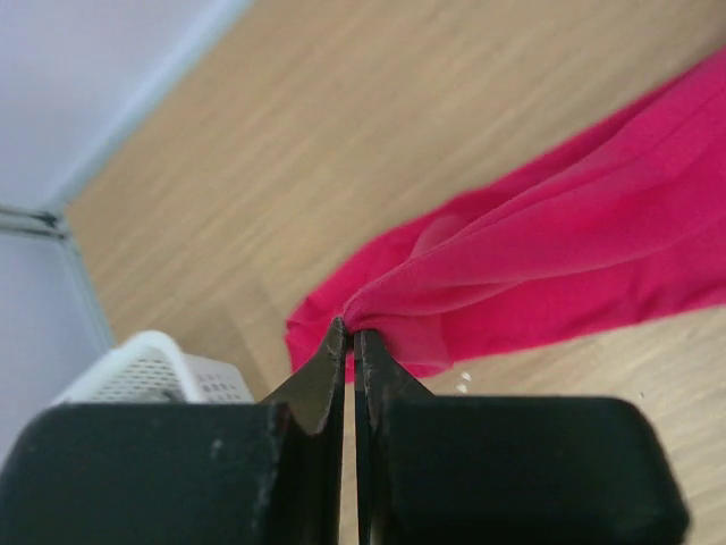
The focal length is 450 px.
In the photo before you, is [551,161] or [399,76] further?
[399,76]

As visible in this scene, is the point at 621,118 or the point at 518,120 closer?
the point at 621,118

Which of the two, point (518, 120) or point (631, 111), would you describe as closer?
point (631, 111)

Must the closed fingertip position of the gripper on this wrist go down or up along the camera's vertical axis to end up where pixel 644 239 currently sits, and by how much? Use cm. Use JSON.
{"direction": "up", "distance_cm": 4.2}

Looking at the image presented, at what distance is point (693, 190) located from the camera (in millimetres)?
288

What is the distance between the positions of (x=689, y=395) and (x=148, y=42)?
59.0 cm

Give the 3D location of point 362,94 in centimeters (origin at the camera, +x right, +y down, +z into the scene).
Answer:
(-0.1, -16.4, 40.4)

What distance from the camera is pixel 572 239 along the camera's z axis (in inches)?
12.12

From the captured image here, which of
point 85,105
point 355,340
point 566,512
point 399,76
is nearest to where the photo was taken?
point 566,512

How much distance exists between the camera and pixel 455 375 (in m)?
0.357

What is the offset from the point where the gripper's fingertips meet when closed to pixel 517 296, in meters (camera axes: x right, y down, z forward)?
(0.119, -0.002, 0.184)

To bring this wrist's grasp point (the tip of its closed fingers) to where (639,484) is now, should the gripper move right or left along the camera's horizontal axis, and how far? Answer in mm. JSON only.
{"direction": "right", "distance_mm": 22}

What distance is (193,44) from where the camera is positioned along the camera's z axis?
1.616 ft

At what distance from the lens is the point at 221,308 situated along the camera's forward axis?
0.456 meters

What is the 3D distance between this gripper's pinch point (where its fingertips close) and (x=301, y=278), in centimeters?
27.6

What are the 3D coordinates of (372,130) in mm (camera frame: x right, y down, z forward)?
(8, -130, 398)

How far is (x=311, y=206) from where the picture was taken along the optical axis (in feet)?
1.377

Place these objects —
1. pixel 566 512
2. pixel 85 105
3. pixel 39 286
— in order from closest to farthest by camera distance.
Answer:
pixel 566 512 → pixel 85 105 → pixel 39 286

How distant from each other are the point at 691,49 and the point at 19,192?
71.3 centimetres

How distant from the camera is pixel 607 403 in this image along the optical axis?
35 mm

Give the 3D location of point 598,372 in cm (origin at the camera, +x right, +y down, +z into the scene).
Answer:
(16.7, 7.0, 31.6)

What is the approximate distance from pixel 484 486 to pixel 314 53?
46.1 centimetres

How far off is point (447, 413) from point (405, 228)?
34.6cm

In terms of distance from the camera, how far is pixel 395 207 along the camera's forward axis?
0.386 meters

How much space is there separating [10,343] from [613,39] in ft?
2.163

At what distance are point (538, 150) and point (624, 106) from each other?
0.064 metres

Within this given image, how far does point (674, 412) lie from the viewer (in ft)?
0.972
